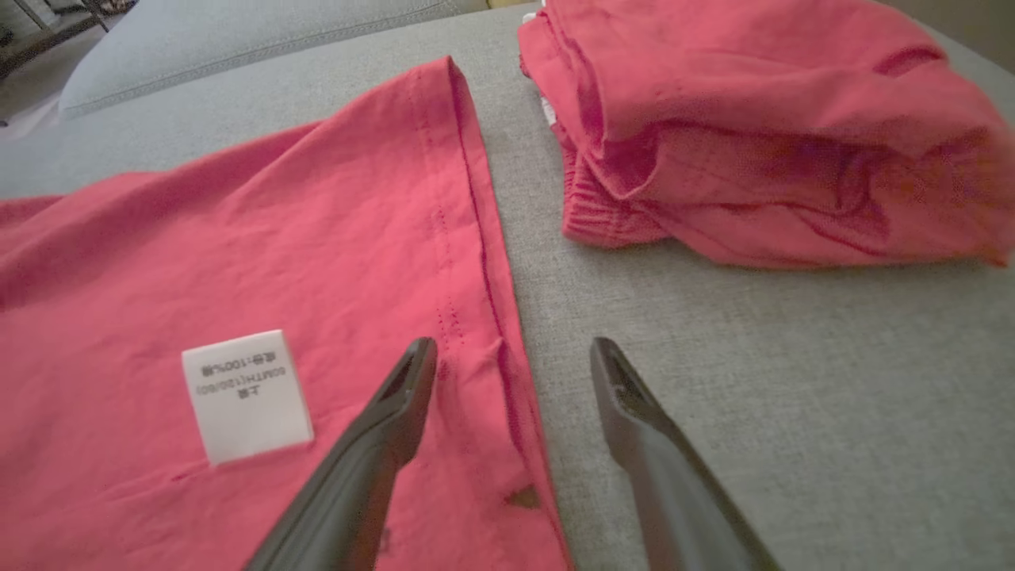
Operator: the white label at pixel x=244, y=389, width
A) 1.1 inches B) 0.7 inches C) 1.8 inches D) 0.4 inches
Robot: A)
